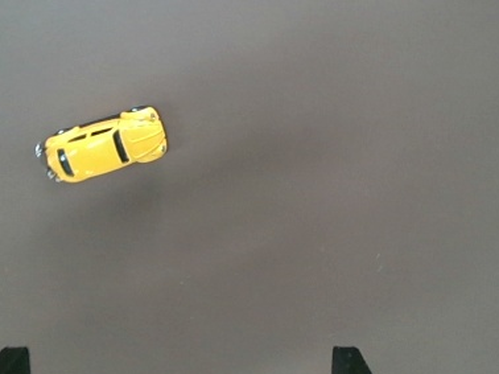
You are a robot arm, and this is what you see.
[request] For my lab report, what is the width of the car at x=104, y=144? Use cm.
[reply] 5
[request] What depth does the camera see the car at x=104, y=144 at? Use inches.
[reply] 17
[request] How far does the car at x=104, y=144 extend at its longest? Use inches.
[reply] 4
